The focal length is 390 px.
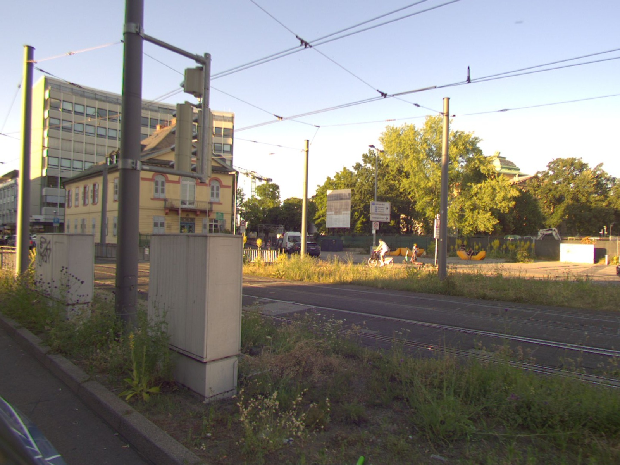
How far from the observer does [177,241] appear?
3669 mm

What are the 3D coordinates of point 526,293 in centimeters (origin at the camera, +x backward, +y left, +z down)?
(-993, -571, 157)

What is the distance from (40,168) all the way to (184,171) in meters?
76.5

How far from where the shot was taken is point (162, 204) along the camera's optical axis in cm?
4058

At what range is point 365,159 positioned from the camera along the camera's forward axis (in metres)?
68.0

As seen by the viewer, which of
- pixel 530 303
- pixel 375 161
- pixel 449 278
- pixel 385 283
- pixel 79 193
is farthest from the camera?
pixel 375 161

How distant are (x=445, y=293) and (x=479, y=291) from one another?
92cm

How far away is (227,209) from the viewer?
4381 centimetres

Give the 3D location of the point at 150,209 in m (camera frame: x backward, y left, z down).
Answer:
(-40.07, 16.08, -2.26)

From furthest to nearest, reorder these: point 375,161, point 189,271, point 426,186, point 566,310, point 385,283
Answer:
point 375,161 → point 426,186 → point 189,271 → point 385,283 → point 566,310

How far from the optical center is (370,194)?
65.1m

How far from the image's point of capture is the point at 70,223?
183ft

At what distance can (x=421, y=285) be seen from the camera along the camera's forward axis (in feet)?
39.2

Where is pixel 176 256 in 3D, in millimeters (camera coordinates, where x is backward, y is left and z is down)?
(-3673, 1243, 218)

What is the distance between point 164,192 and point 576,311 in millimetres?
38902

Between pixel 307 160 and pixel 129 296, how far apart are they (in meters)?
12.1

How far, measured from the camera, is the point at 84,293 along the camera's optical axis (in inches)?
248

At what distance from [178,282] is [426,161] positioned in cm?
5011

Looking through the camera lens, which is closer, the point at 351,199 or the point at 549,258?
the point at 549,258

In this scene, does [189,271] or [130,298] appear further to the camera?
[189,271]

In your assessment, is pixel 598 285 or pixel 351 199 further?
pixel 351 199

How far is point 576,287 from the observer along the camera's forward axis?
12.2 meters

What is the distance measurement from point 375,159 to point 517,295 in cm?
5999
